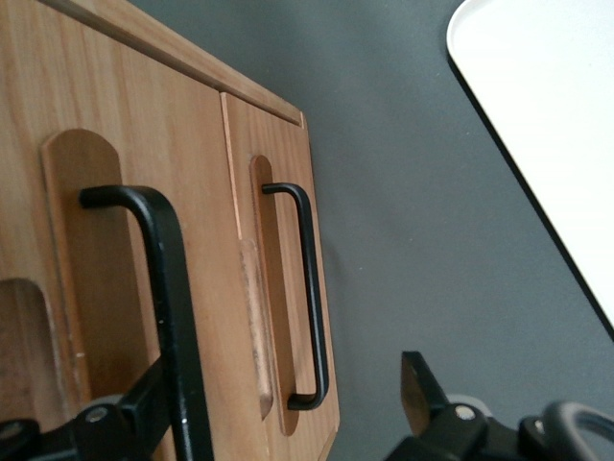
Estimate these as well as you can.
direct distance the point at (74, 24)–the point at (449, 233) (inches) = 12.8
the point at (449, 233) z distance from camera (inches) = 14.1
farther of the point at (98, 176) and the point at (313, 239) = point at (313, 239)
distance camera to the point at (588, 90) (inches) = 12.1
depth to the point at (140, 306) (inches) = 5.9
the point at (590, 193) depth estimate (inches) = 12.4
